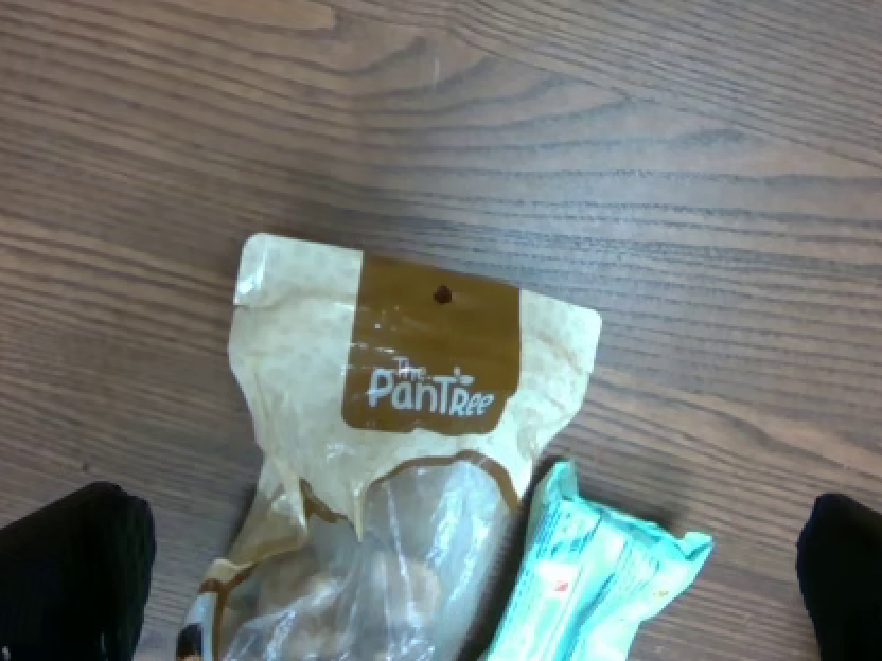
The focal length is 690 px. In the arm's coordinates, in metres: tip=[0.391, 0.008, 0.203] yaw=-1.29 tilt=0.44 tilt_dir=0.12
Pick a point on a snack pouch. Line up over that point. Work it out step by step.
Snack pouch: at (412, 365)
Going straight down, the gripper lands at: (434, 365)
Gap right in the picture ~ -0.008 m
Gap up in the picture ~ 0.000 m
Picture right, in the arm's axes = (cos(yaw), sin(yaw)) = (cos(-1.29), sin(-1.29)) = (0.277, -0.961)
Picture up, in the arm's axes = (-sin(yaw), cos(yaw)) = (0.961, 0.277)
Move = gap right * picture right + gap up * picture up = -0.008 * (0.277, -0.961) + 0.000 * (0.961, 0.277) = (-0.002, 0.008) m
Goal = tip + move = (0.391, 0.008) + (-0.002, 0.008) = (0.389, 0.016) m
Length of the move = sqrt((-0.002)**2 + 0.008**2) = 0.008 m
Lined up already (within 0.02 m)? 0.008 < 0.02, so yes
